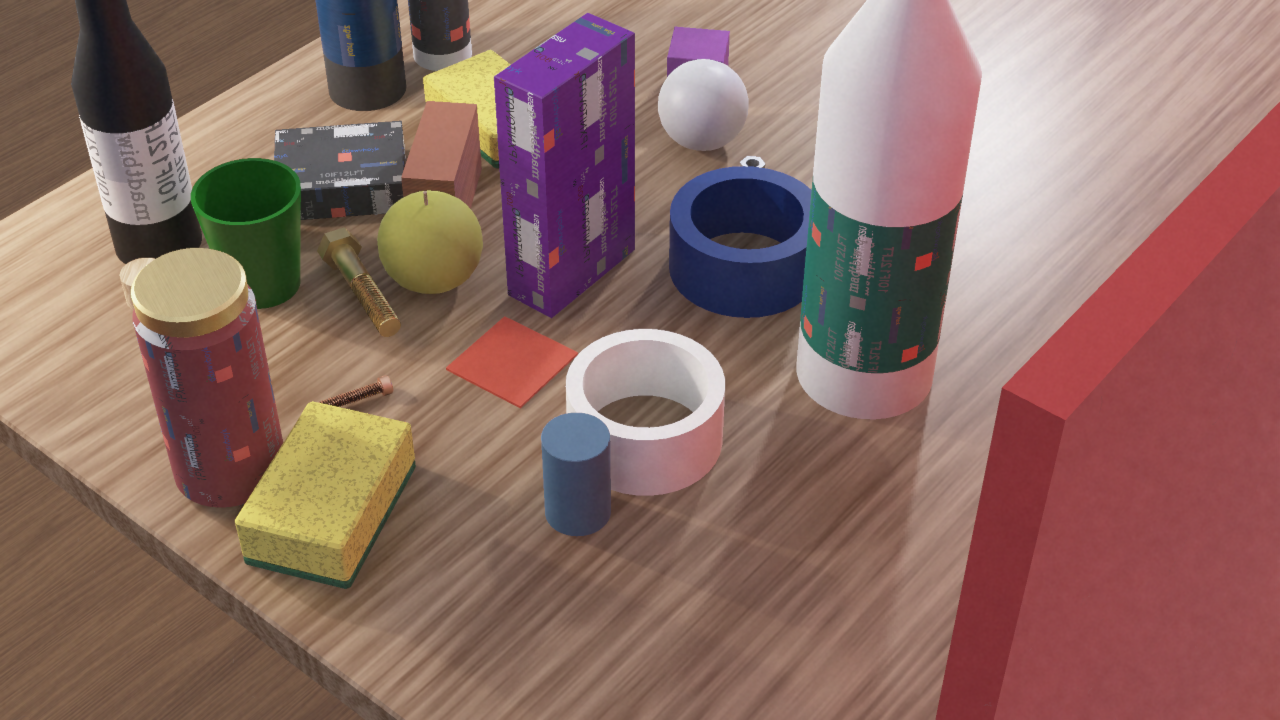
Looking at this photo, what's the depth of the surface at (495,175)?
approximately 1.285 m
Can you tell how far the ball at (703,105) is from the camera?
approximately 1.260 m
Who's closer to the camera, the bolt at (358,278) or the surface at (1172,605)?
the surface at (1172,605)
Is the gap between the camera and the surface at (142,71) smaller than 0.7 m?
no
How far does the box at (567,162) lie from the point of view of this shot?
approximately 1.103 m
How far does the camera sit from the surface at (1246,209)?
approximately 0.546 m
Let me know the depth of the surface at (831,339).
approximately 1.071 m
